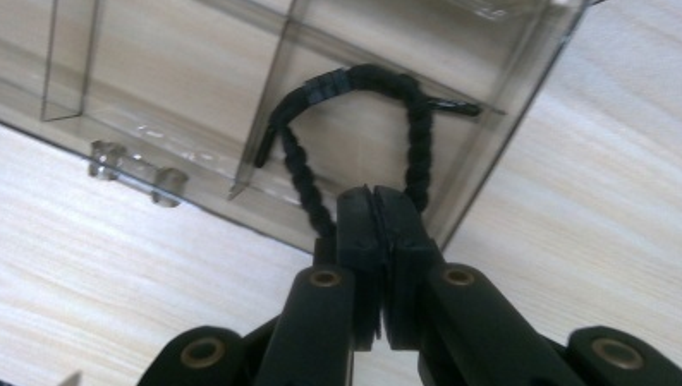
point 466,9 z distance from camera (mm) ... 124
less depth (point 243,93 vs point 67,306) ... point 243,93
point 243,194 z-depth (mm) ... 150
camera-to-point 653,198 distance (mm) ... 140
